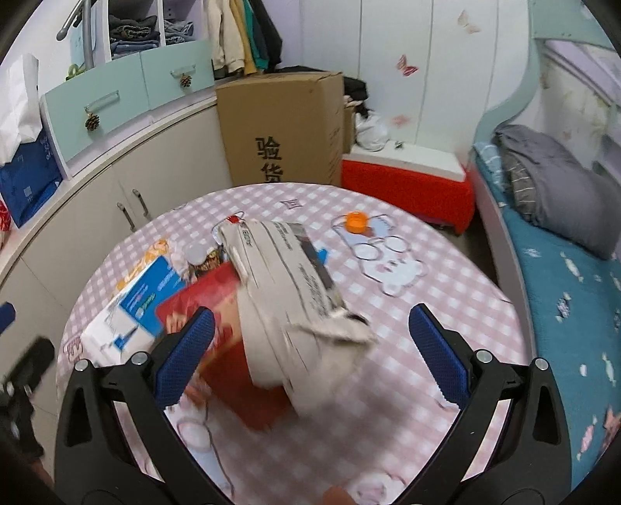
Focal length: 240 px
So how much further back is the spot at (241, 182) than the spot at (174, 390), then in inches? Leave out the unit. 39.0
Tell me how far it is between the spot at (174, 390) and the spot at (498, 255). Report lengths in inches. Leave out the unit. 43.1
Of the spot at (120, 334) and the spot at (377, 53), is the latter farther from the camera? Yes.
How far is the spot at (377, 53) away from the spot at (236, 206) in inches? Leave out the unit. 51.1
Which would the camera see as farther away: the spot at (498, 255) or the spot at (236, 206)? spot at (498, 255)
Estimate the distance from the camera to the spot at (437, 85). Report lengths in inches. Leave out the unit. 40.5
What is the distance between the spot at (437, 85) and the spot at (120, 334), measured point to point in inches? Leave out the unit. 62.2
